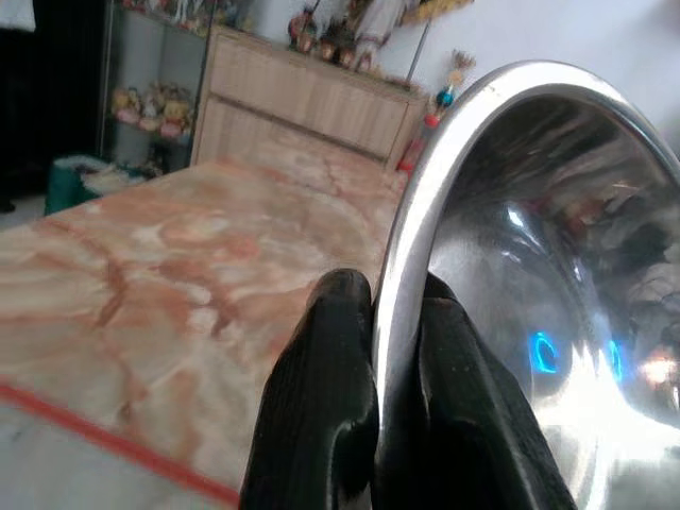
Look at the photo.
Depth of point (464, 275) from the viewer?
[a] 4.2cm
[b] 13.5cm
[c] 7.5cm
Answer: [b] 13.5cm
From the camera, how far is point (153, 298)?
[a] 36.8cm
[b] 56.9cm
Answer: [a] 36.8cm
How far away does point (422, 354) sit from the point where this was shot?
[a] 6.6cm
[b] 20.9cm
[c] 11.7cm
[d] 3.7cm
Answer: [a] 6.6cm
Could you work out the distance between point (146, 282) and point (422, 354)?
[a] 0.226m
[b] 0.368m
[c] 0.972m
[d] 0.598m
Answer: [b] 0.368m
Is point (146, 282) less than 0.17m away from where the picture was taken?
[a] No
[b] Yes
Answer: [a] No
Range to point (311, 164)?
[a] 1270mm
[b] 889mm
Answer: [b] 889mm
